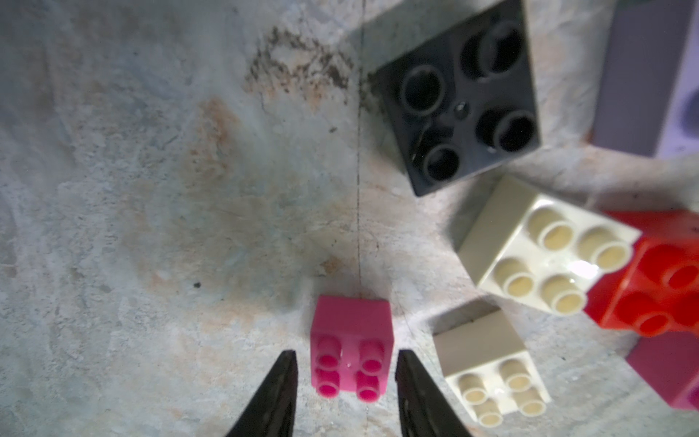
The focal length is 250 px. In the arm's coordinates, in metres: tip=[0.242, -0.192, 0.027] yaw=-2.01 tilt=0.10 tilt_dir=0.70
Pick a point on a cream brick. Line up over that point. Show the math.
Cream brick: pixel (487, 363)
Where the gripper would land: (345, 361)
Gap right in the picture ~ 0.054 m
Gap up in the picture ~ 0.001 m
Picture right, in the arm's axes = (cos(yaw), sin(yaw)) = (cos(-2.01), sin(-2.01)) = (-0.425, -0.905)
Picture up, in the arm's axes = (-sin(yaw), cos(yaw)) = (0.905, -0.425)
Move = gap right * picture right + gap up * picture up = 0.054 * (-0.425, -0.905) + 0.001 * (0.905, -0.425) = (-0.022, -0.049) m
New position = tip + move = (0.242, -0.192) + (-0.022, -0.049) = (0.220, -0.241) m
Distance to move = sqrt((-0.022)**2 + (-0.049)**2) = 0.054 m
Lined up already (within 0.02 m)? 0.054 >= 0.02, so no
